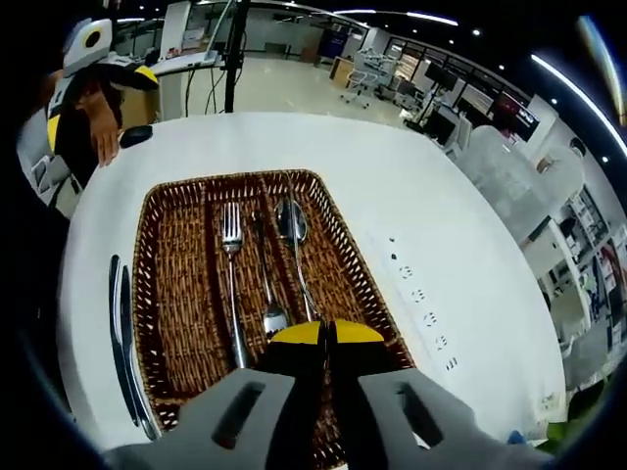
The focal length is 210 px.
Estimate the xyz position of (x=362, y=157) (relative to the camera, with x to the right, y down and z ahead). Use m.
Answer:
(0.093, -0.174, 0.479)

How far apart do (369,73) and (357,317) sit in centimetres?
405.9

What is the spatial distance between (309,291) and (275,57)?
7.246 metres

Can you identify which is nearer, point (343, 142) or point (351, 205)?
point (351, 205)

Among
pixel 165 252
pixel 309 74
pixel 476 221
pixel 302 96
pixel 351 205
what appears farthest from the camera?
pixel 309 74

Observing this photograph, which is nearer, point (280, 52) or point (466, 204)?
point (466, 204)

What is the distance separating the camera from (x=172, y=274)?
0.196 metres

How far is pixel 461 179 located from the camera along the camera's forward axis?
0.633 m

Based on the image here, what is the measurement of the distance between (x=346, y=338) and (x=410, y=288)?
22.7 cm

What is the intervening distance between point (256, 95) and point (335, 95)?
1.543 m

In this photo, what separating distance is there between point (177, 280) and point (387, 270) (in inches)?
11.13

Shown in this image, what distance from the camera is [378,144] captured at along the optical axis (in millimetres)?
559

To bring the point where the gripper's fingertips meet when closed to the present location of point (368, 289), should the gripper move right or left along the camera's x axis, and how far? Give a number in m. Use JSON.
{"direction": "right", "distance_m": 0.038}

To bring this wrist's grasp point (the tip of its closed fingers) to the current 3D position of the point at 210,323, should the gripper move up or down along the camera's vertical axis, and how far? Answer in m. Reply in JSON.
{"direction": "down", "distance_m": 0.046}

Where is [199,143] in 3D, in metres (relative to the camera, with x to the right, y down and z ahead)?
(-0.272, -0.184, 0.362)

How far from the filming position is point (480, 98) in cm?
287.0

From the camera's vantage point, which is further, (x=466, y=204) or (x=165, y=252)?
(x=466, y=204)

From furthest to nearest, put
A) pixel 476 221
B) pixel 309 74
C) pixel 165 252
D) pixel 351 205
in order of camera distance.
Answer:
1. pixel 309 74
2. pixel 476 221
3. pixel 351 205
4. pixel 165 252

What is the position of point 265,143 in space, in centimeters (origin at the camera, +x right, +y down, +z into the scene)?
(-12.8, -18.4, 41.1)

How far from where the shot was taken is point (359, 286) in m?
0.241

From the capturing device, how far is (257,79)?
3047 mm

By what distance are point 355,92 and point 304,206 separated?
14.315 ft

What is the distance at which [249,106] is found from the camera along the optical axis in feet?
7.245

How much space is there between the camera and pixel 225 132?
0.405m

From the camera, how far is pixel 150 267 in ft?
0.600

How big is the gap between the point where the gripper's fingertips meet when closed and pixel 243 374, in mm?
81

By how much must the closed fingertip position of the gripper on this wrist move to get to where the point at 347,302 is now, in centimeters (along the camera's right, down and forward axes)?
(1.6, 3.5, 11.3)
